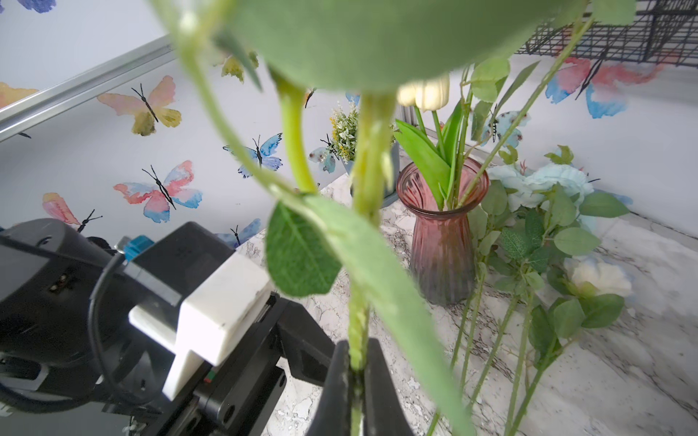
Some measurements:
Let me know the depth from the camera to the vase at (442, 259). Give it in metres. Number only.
0.324
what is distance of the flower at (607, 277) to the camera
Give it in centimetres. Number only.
31.7
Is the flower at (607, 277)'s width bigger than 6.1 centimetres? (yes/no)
No
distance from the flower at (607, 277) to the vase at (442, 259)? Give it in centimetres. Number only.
21.3
